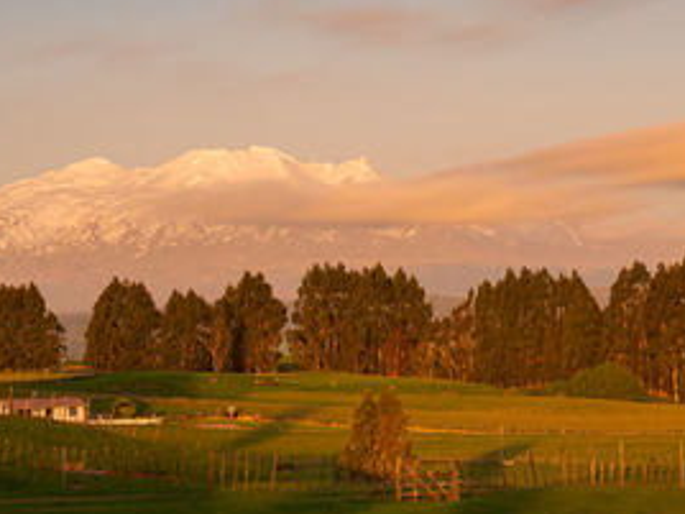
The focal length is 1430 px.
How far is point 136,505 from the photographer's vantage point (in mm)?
77776

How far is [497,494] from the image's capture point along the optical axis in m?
78.5

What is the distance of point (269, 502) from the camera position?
77198 millimetres

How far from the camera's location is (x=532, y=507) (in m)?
71.9

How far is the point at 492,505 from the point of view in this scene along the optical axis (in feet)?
242

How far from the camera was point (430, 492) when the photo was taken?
253 feet
